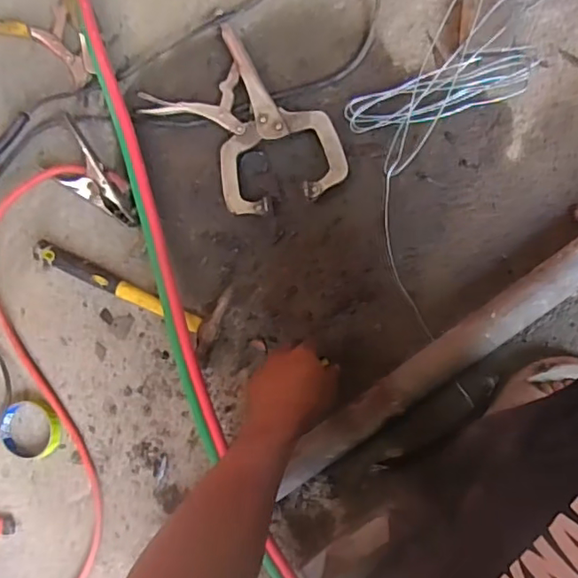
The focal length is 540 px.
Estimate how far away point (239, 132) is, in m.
0.677
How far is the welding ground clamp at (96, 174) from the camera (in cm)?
72.4
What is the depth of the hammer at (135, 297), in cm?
72.4
